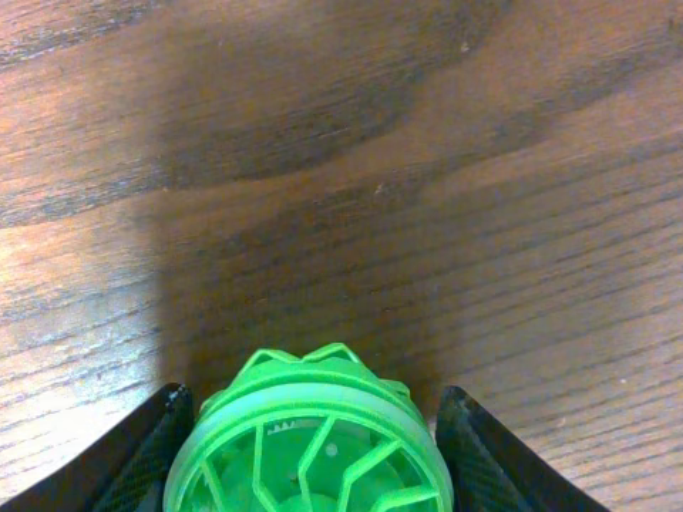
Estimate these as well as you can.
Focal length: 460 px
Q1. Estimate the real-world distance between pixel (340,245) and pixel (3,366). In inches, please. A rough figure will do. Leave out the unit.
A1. 3

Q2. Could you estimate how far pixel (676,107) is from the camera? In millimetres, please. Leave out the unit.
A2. 95

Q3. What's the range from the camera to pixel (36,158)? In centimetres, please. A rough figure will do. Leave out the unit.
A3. 9

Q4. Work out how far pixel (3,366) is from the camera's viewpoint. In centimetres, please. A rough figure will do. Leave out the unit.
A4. 9

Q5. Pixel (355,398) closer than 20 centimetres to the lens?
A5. Yes

